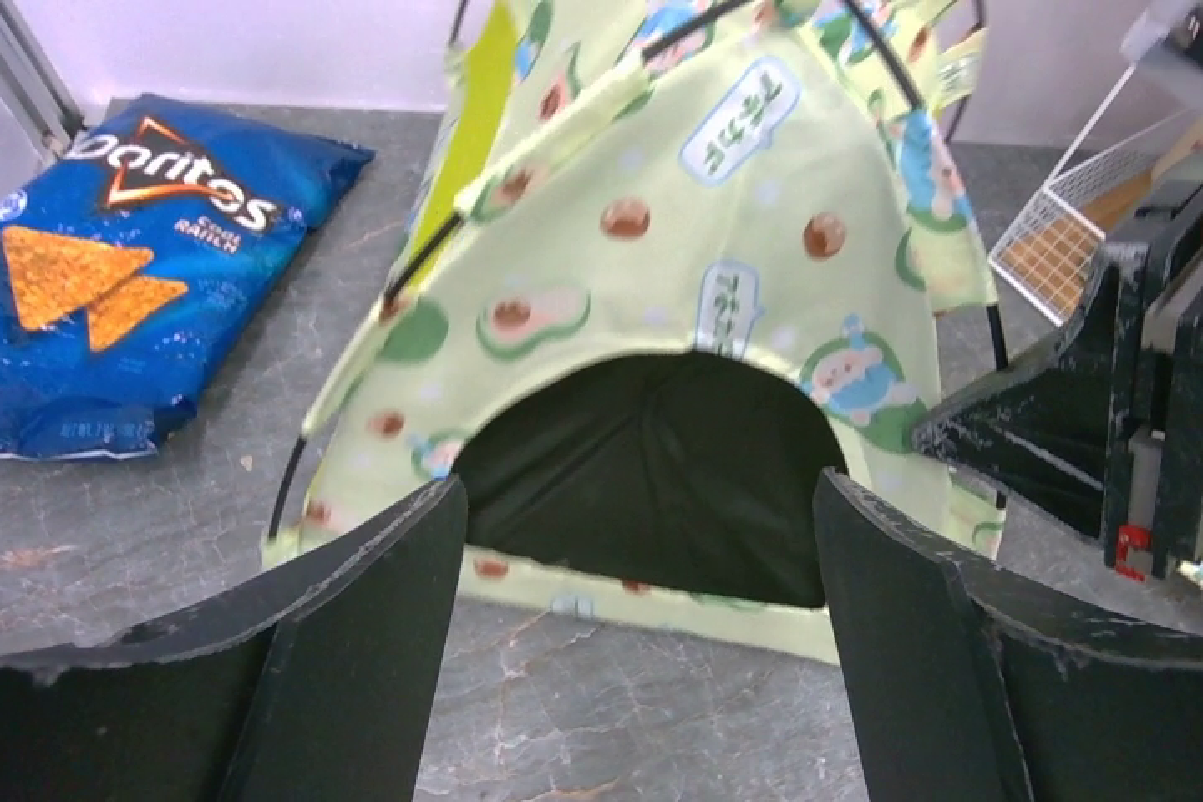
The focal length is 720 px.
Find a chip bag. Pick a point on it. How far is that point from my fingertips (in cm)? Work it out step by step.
Where the fingertips would meet: at (641, 493), depth ≈ 14.9 cm
Chip bag: at (99, 284), depth ≈ 42.6 cm
Ahead = object depth - fingertip depth = 42.6 - 14.9 = 27.7 cm
Right of the fingertips ≈ -32.7 cm
Down from the fingertips ≈ -8.9 cm
Straight-line distance = sqrt(ahead^2 + right^2 + down^2) = sqrt(27.7^2 + (-32.7)^2 + (-8.9)^2) = 43.8 cm
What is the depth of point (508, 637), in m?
0.397
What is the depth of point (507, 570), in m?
0.393
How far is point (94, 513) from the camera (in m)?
0.398
